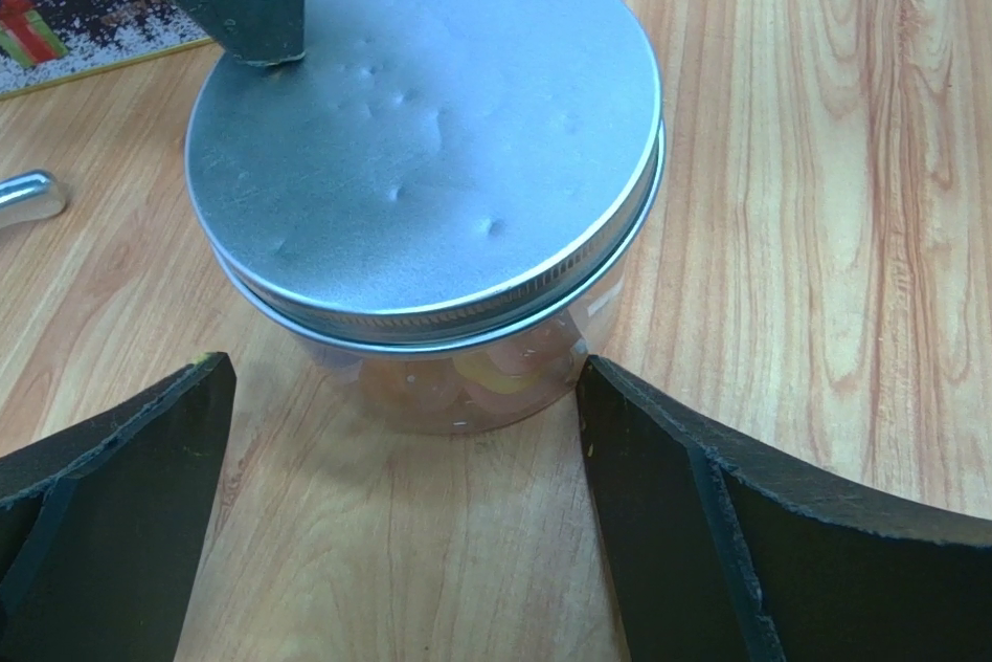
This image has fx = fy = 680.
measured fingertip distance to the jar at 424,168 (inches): 2
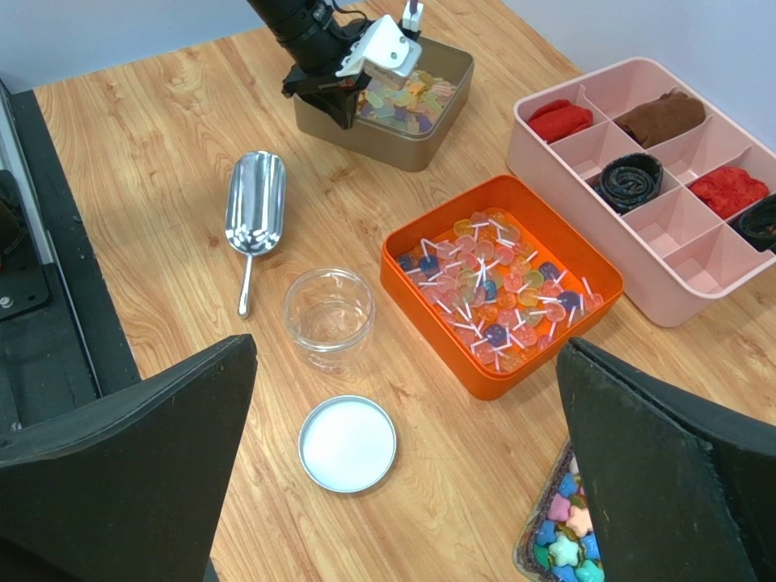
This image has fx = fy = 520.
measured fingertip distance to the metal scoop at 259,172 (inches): 18
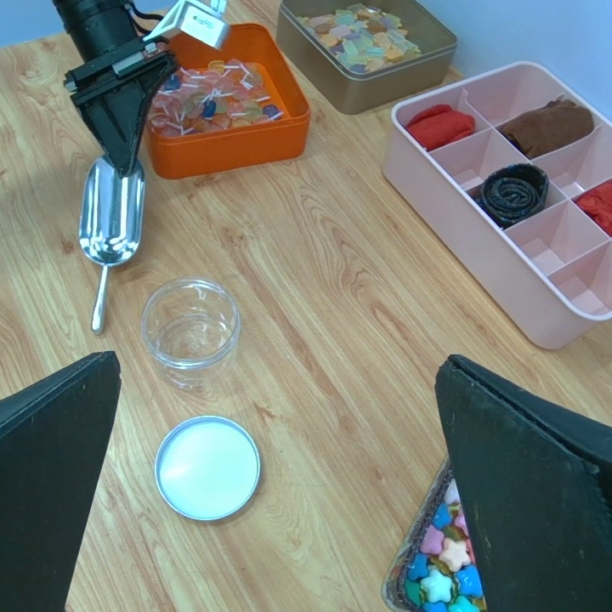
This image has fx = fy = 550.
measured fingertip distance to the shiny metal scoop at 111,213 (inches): 16
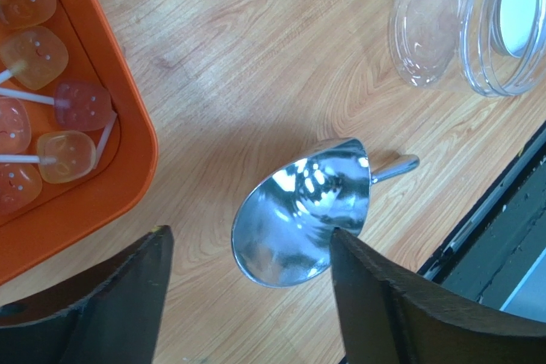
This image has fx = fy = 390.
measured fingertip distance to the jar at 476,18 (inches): 10
